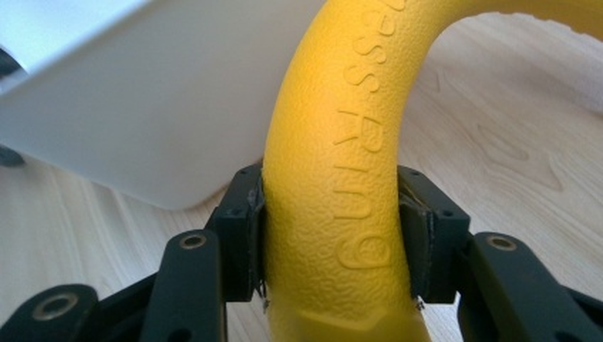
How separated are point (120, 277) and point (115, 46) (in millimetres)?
180

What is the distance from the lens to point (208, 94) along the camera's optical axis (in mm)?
158

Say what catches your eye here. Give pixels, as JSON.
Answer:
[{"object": "yellow ring", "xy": [334, 214]}]

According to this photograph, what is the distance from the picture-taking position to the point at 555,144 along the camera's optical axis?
19.6 cm

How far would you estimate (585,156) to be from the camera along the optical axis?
0.621ft

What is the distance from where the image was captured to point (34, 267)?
247 mm

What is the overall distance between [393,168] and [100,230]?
252mm

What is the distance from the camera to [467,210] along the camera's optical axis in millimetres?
192

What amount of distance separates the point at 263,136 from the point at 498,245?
163 mm

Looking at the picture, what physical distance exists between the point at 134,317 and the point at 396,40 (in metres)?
0.09

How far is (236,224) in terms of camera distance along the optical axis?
0.238 ft

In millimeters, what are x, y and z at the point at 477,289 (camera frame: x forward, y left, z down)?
(67, -38, 26)

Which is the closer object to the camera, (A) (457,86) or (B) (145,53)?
(B) (145,53)

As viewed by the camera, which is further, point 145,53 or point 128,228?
point 128,228

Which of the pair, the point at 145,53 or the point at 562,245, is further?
the point at 562,245

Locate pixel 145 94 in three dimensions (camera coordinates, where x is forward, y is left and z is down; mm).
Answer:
(137, 69, -34)

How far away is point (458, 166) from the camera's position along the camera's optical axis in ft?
0.67

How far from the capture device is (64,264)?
0.793ft
